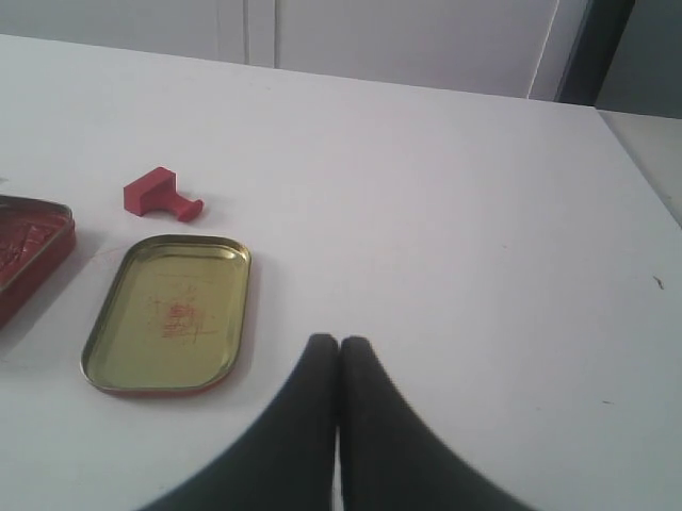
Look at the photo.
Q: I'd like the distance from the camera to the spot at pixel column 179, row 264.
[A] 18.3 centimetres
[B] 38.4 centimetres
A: B
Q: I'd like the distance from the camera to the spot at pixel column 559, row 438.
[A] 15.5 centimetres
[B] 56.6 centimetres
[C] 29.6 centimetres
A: C
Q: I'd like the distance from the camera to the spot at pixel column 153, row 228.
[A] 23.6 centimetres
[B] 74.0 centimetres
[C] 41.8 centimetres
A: C
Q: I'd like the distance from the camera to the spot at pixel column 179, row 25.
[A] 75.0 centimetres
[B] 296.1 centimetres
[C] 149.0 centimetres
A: A
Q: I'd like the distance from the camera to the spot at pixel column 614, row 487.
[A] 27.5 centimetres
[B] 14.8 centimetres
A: A
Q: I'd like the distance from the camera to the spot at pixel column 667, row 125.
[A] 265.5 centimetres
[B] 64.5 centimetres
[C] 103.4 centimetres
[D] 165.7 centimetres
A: B
